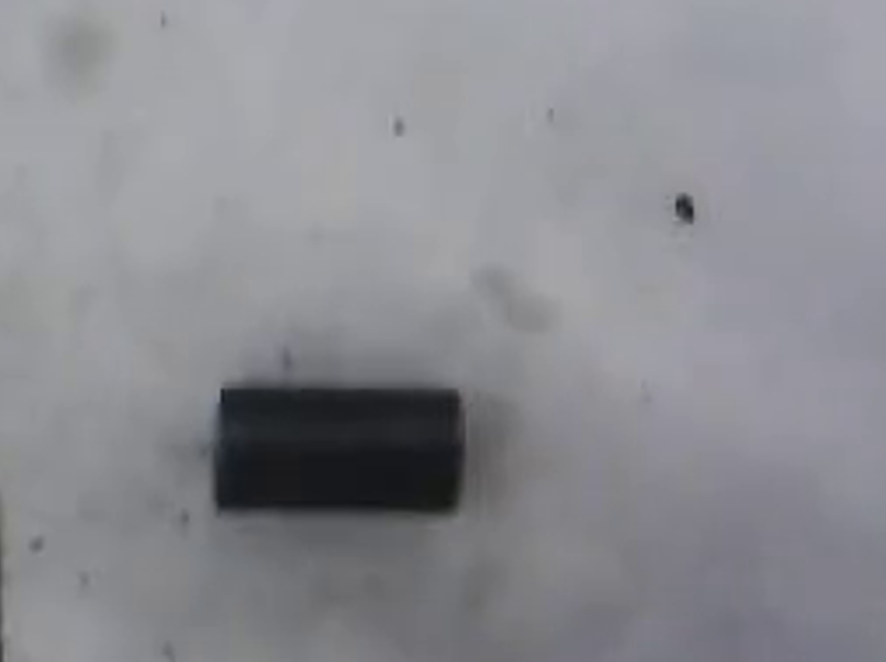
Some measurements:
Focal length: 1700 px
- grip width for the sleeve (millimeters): 17
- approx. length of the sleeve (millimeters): 33
